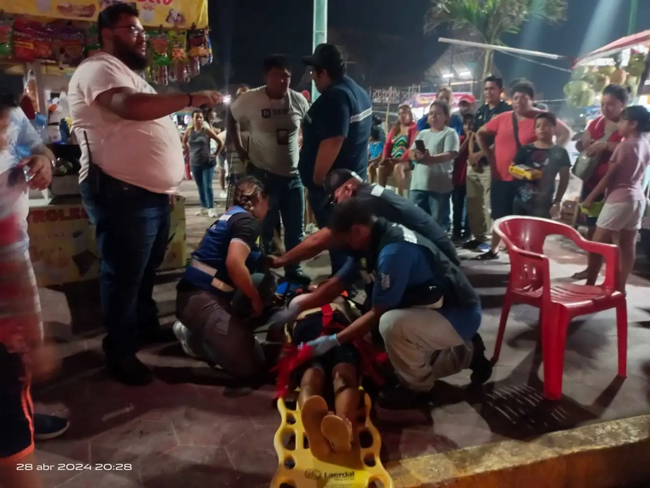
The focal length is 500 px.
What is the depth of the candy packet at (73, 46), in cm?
498.8
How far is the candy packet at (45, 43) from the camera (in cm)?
493.8
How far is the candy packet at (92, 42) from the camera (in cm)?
505.1
